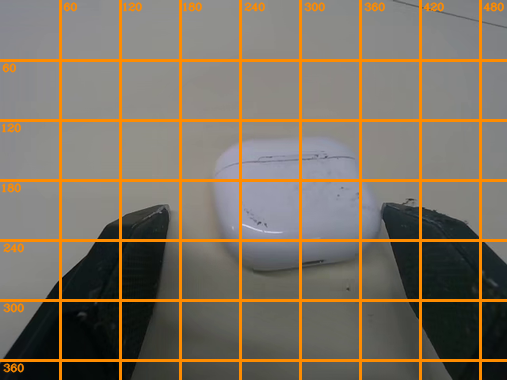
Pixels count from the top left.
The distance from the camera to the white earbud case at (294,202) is 9.1 cm.
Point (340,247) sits 8.9 cm from the camera.
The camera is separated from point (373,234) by 9.3 cm.
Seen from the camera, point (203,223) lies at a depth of 10.5 cm.
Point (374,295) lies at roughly 9.6 cm from the camera.
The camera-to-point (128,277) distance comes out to 6.7 cm.
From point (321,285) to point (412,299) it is 2.6 cm.
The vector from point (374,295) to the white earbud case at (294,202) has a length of 3.9 cm.
